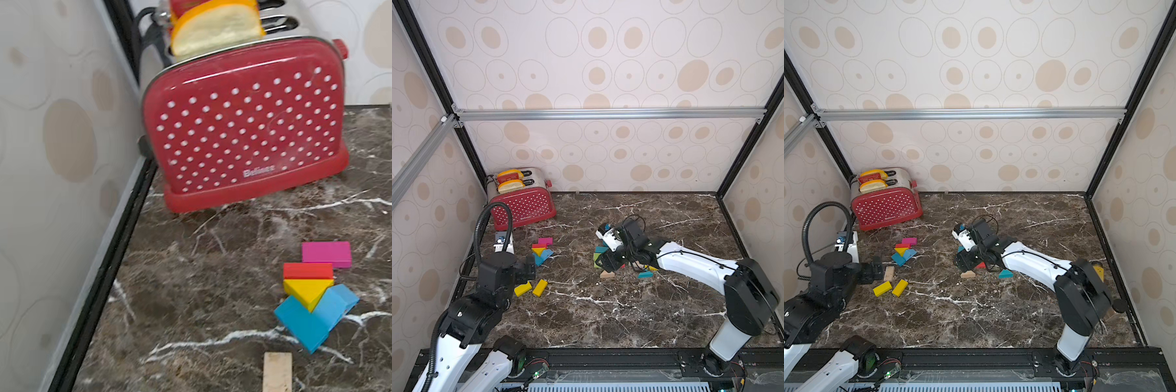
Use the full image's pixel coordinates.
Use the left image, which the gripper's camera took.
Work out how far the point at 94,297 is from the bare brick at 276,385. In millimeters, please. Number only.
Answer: 308
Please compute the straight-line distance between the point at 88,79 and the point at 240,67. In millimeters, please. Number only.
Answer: 282
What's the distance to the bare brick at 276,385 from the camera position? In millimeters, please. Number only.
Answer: 313
